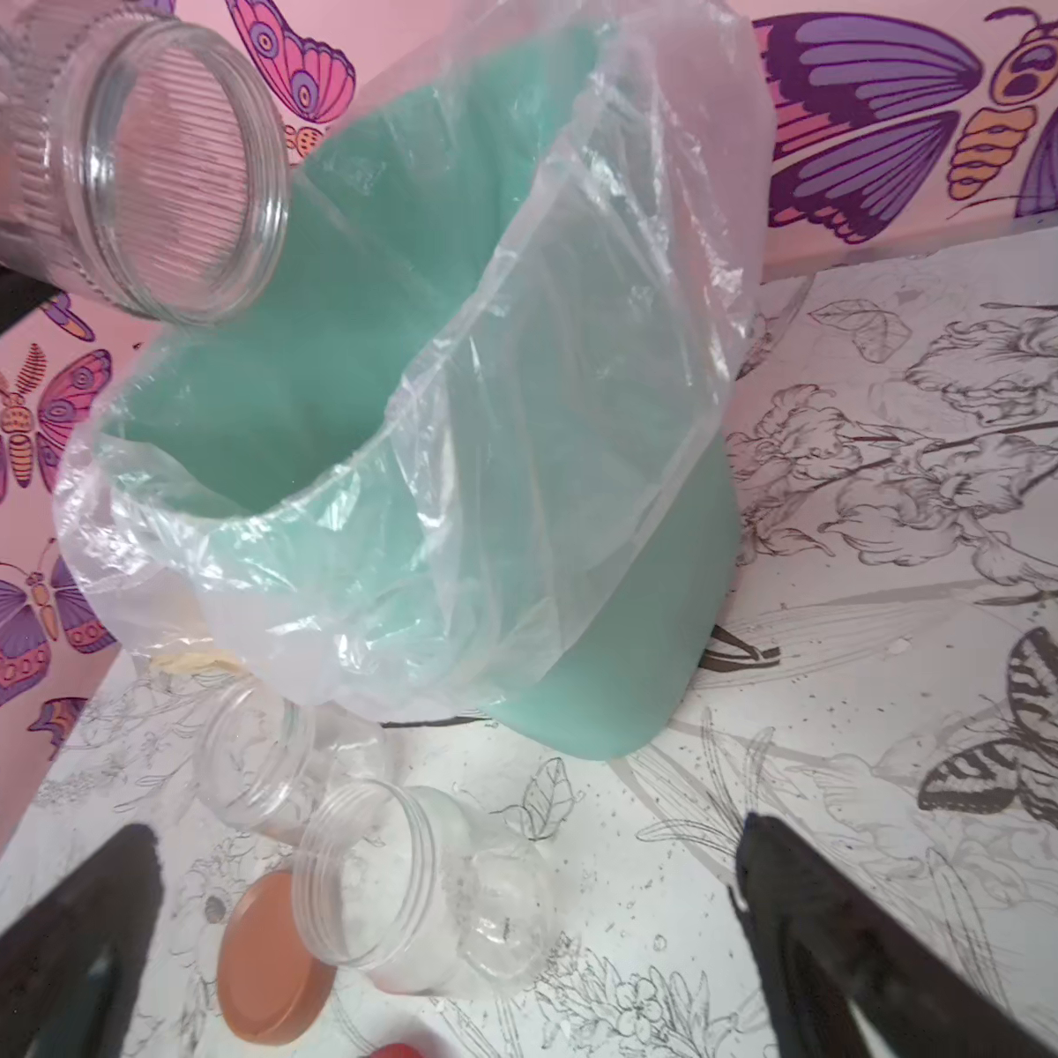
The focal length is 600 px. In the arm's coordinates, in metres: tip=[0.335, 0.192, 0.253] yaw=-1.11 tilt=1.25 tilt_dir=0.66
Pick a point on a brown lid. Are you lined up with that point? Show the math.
Brown lid: at (276, 982)
Where the gripper would land if it went straight down: (750, 1004)
Offset right in the picture ≈ -0.255 m
Offset up in the picture ≈ 0.016 m
Picture right, in the arm's axes = (cos(yaw), sin(yaw)) = (cos(-1.11), sin(-1.11)) = (0.445, -0.896)
Picture up, in the arm's axes = (-sin(yaw), cos(yaw)) = (0.896, 0.445)
Move = offset right · picture right + offset up · picture up = -0.255 · (0.445, -0.896) + 0.016 · (0.896, 0.445) = (-0.099, 0.236) m
New position = tip + move = (0.335, 0.192) + (-0.099, 0.236) = (0.236, 0.428) m
Length of the move = √((-0.099)² + 0.236²) = 0.256 m
Lined up (within 0.02 m)? 0.256 ≥ 0.02, so no
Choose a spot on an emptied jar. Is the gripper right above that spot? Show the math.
Emptied jar: at (93, 130)
Where the gripper would land if it went straight down: (750, 1004)
Offset right in the picture ≈ -0.055 m
Offset up in the picture ≈ 0.150 m
Picture right, in the arm's axes = (cos(yaw), sin(yaw)) = (cos(-1.11), sin(-1.11)) = (0.445, -0.896)
Picture up, in the arm's axes = (-sin(yaw), cos(yaw)) = (0.896, 0.445)
Move = offset right · picture right + offset up · picture up = -0.055 · (0.445, -0.896) + 0.150 · (0.896, 0.445) = (0.110, 0.116) m
New position = tip + move = (0.335, 0.192) + (0.110, 0.116) = (0.445, 0.308) m
Length of the move = √(0.110² + 0.116²) = 0.160 m
Lined up (within 0.02 m)? 0.160 ≥ 0.02, so no
